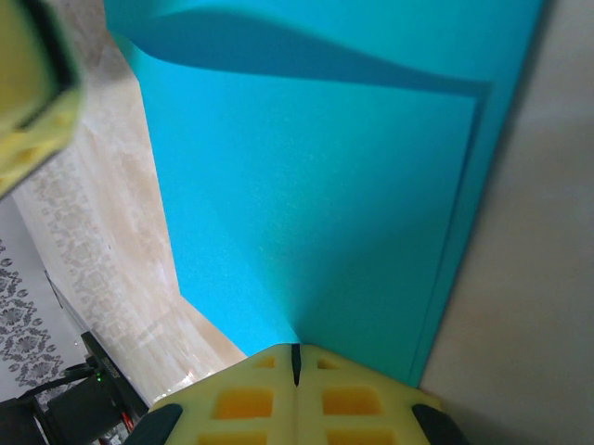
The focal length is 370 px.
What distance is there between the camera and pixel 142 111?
0.357 ft

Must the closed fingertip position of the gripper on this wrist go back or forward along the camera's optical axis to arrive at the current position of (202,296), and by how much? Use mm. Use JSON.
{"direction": "forward", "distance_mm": 35}

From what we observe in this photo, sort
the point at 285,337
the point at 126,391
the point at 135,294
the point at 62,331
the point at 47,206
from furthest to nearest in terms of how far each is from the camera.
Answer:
the point at 62,331, the point at 126,391, the point at 47,206, the point at 135,294, the point at 285,337

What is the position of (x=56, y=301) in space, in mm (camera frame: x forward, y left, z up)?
(635, 424, -132)

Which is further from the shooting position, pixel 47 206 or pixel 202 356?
pixel 47 206

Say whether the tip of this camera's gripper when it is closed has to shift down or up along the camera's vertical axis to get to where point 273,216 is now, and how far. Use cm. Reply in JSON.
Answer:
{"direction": "up", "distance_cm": 3.7}

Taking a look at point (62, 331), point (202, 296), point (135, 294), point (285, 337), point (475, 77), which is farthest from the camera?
point (62, 331)

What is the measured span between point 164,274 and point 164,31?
0.329 feet

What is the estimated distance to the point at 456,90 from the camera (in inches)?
1.69

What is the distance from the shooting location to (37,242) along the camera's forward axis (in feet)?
1.705

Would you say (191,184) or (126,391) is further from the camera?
(126,391)

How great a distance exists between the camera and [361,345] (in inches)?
2.96

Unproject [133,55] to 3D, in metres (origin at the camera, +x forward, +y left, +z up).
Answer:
(0.096, 0.043, 0.045)

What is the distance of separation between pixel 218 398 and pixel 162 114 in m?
0.071

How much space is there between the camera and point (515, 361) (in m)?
0.052

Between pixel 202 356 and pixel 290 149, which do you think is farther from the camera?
pixel 202 356

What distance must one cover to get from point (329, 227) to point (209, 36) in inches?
1.71

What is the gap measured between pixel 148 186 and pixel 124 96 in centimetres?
3.1

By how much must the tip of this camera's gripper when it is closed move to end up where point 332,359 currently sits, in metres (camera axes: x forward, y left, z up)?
(-0.013, -0.007, 0.006)

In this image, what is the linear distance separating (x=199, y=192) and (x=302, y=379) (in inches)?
2.17

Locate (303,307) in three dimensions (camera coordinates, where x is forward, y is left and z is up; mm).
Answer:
(84, -1, -19)

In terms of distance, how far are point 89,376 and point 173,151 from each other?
41.1 centimetres

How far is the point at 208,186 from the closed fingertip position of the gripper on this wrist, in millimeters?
51

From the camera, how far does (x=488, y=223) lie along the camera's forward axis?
0.156 ft

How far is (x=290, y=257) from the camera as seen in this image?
0.262ft

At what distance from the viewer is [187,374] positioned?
19.1 centimetres

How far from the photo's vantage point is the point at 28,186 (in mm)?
363
